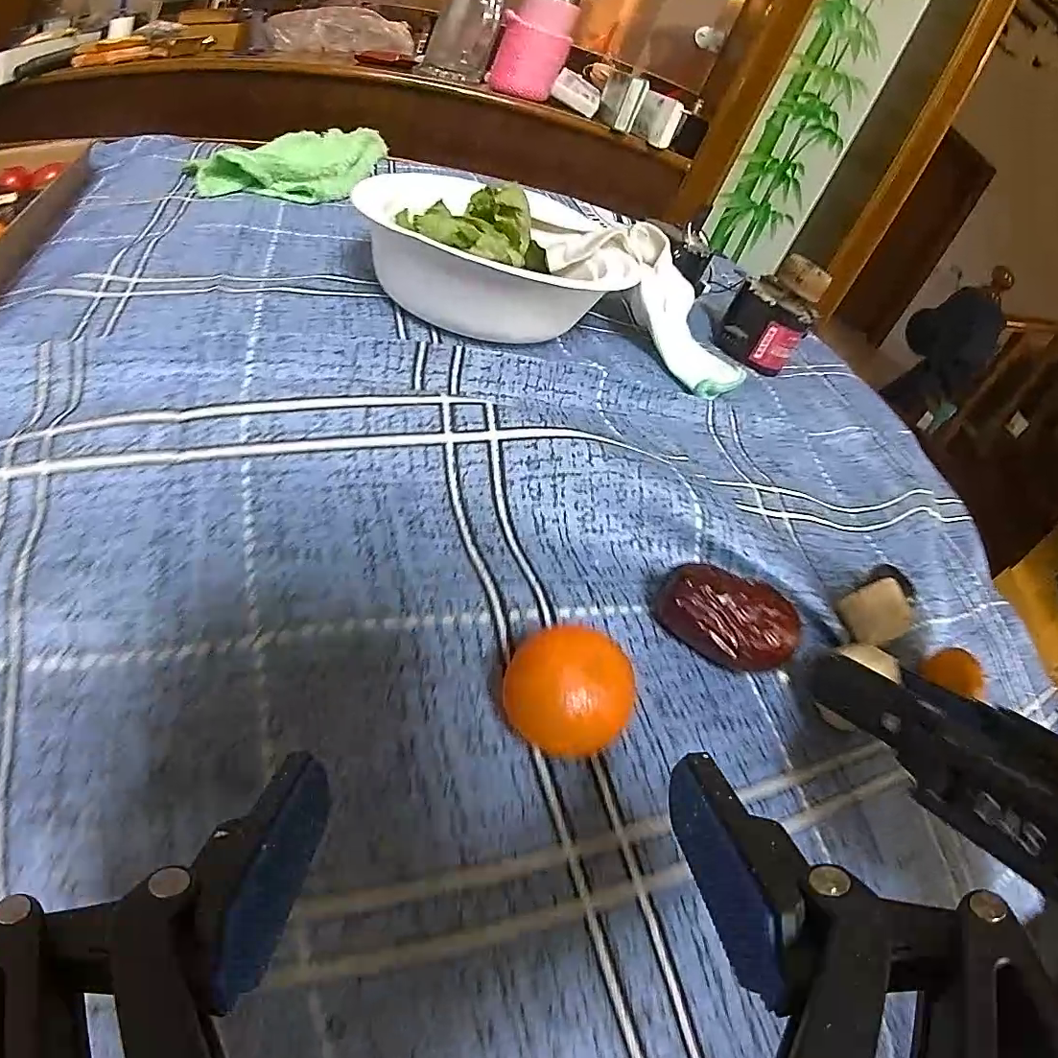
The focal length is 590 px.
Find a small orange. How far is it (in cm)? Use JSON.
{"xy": [570, 691], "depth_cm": 13.8}
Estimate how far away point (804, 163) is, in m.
0.625
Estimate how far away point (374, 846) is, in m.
0.127
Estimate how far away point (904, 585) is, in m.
0.233
